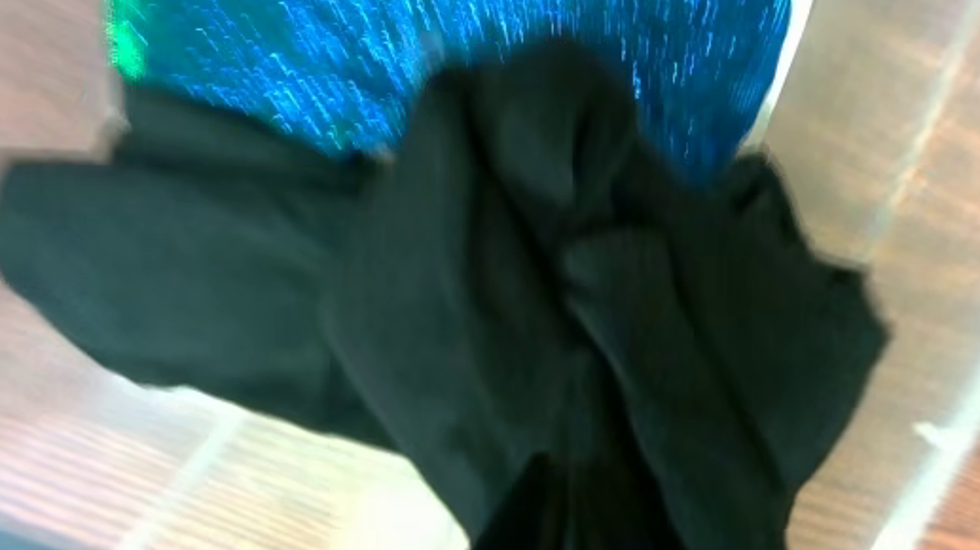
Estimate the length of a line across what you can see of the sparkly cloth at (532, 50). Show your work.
Actual size: about 22.5 cm
Edge pixels: (112, 50), (780, 50)
Size in the image = 780 - 112 = 668 px
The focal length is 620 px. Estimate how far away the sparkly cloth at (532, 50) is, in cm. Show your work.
Distance from the camera = focal length * actual size / size in the image = 620 * 22.5 / 668 = 20.9 cm
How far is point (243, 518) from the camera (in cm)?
29.5
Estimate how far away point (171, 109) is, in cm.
20.9
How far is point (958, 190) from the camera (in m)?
0.223
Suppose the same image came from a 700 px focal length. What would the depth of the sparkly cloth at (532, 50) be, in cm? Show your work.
Distance from the camera = focal length * actual size / size in the image = 700 * 22.5 / 668 = 23.6 cm
